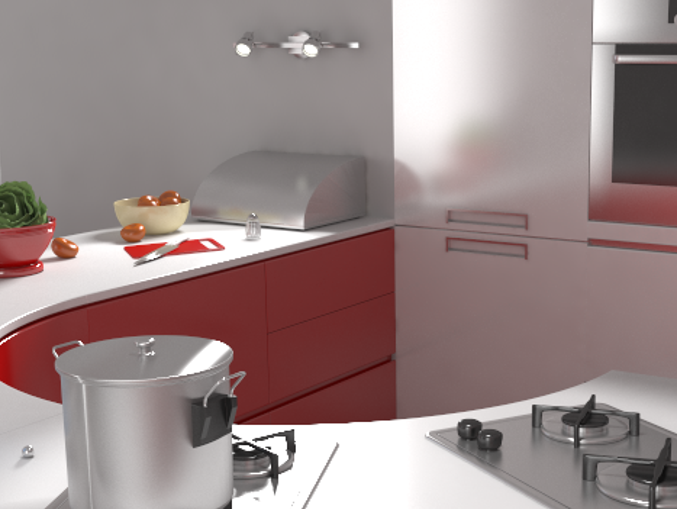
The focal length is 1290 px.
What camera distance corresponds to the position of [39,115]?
4456mm

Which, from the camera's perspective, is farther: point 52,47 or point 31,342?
point 52,47

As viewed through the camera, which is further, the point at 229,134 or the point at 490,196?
the point at 229,134

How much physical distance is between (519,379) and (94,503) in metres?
2.32

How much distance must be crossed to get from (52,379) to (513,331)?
1.38 meters

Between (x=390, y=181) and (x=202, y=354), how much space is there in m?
2.33

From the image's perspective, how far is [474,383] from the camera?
3.62 meters

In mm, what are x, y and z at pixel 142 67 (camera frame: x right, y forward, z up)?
(-620, 4150, 593)

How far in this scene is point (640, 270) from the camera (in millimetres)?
3278

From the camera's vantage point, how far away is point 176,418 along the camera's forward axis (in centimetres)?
132

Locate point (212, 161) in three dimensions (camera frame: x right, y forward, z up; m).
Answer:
(-0.39, 4.05, 0.29)

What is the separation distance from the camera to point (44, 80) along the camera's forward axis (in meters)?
4.42

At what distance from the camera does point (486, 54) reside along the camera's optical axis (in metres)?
3.44

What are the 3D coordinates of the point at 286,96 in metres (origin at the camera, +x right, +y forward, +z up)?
(-0.15, 3.84, 0.47)

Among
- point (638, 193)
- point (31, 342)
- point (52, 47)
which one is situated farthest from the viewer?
point (52, 47)

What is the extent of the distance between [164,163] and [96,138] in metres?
0.30

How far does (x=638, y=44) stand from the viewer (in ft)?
10.5

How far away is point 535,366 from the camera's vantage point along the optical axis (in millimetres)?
3496

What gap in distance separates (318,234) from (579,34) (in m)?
0.86

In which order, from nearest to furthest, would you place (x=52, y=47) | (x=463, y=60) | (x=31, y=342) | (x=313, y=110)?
(x=31, y=342), (x=463, y=60), (x=313, y=110), (x=52, y=47)

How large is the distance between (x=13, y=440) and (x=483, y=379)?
2023 mm

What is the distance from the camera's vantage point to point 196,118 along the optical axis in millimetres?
4056

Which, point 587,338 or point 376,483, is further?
point 587,338
